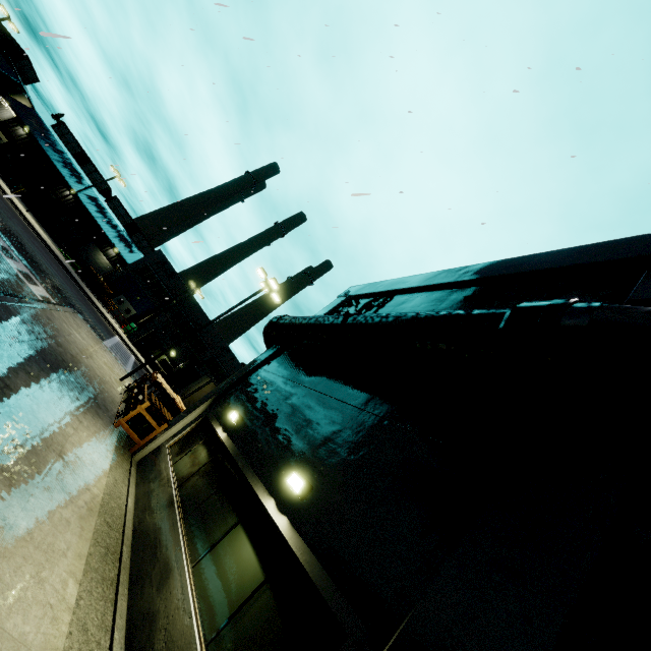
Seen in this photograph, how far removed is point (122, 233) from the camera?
50.1 meters

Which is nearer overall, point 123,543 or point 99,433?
point 123,543

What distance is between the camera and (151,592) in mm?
5230

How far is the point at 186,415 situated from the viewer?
1153cm

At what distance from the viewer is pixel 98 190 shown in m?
51.7

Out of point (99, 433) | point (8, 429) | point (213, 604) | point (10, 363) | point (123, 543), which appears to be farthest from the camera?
point (99, 433)

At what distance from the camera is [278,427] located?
7812 mm

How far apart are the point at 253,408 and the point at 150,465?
367 cm

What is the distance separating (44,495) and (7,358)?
3.90 meters

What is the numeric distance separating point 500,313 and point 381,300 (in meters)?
7.69

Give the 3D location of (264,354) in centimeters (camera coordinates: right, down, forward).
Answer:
(-246, 118, 1323)

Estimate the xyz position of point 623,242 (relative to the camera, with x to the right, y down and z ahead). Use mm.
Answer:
(6056, -1687, 6625)

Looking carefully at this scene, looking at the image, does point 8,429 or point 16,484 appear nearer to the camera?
point 16,484

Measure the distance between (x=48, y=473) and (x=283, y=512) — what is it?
416cm

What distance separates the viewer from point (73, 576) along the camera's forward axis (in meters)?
4.51

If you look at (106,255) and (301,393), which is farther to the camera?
(106,255)

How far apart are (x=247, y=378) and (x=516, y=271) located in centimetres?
939

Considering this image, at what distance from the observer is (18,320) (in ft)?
31.3

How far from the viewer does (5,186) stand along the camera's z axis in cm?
3269

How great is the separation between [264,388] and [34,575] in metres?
6.87

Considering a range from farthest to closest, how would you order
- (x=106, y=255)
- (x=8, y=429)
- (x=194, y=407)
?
(x=106, y=255), (x=194, y=407), (x=8, y=429)

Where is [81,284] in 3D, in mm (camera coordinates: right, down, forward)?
(-25423, -4299, 33969)

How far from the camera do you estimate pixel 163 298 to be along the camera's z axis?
4712 cm
